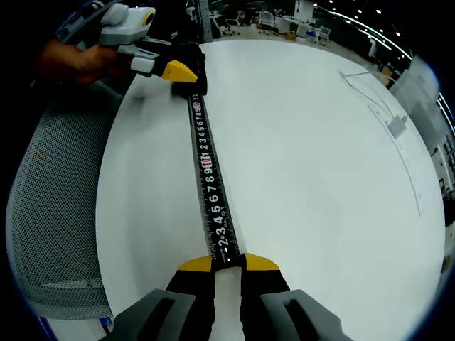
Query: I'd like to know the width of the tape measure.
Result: About 21 millimeters
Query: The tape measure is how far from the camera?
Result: About 111 millimeters
